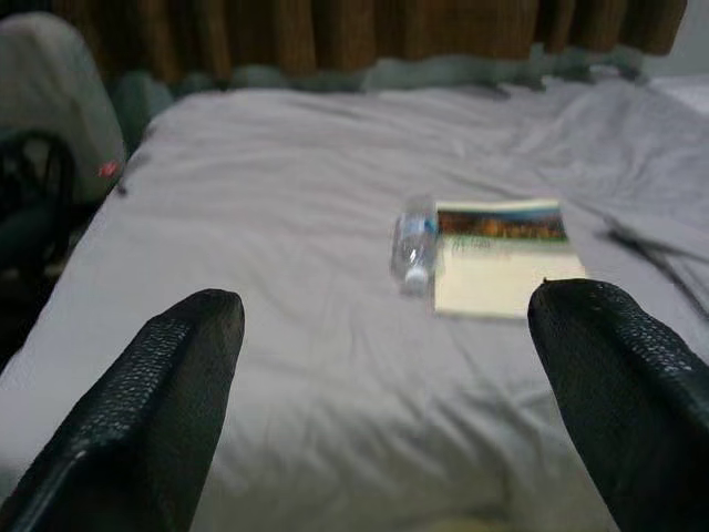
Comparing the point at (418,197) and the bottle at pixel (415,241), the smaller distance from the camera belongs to the bottle at pixel (415,241).
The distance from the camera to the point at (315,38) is 1.082 m.
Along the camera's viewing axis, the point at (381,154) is 0.898 m out.
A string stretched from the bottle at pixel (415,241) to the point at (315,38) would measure 0.732 m.
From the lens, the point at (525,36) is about 1.063 m away.
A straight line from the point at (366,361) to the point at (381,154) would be 0.530 m long.
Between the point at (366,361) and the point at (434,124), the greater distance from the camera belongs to the point at (434,124).
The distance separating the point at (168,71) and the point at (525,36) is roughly 0.842 m.
